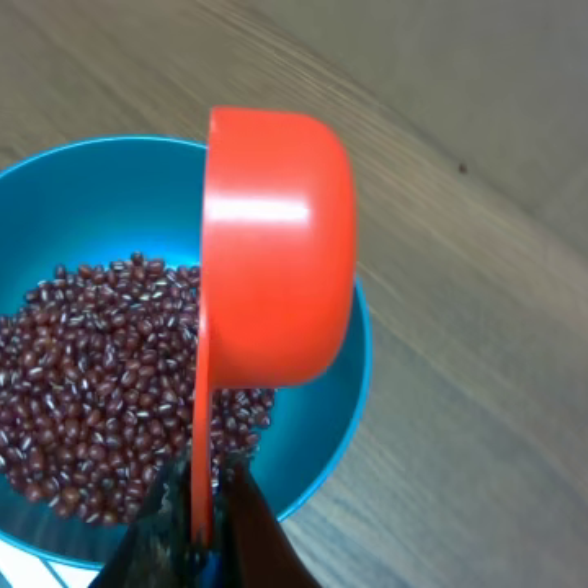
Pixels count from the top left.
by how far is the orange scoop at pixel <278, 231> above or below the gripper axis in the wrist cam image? The orange scoop at pixel <278, 231> is 0.042 meters up.
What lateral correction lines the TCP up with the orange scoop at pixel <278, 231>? Around 0.011 meters to the right.
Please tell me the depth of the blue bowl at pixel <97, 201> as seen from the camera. I'd estimate 0.245 meters.
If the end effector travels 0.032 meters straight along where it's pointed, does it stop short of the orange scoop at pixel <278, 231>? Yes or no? No.
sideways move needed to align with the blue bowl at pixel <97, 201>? Should be 0.057 meters to the left.
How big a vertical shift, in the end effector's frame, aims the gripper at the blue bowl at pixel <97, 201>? I'd say 0.007 meters up.
